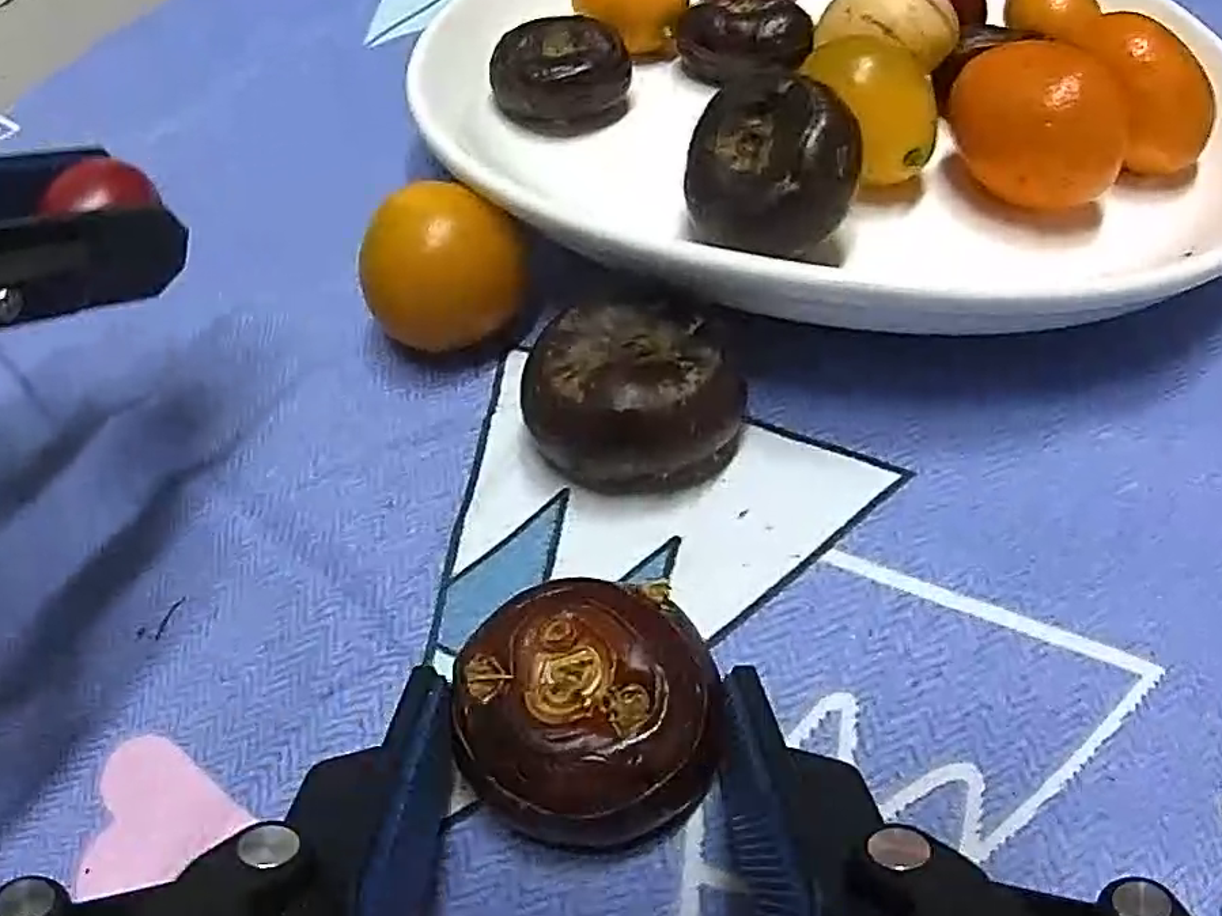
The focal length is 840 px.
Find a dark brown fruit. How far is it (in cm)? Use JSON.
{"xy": [585, 733], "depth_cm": 10.8}
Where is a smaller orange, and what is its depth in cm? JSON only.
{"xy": [442, 267], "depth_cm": 16.4}
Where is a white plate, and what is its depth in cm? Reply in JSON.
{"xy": [918, 286], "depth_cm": 12.8}
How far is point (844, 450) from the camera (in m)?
0.155
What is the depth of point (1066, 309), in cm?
12.8
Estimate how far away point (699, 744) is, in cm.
11.1
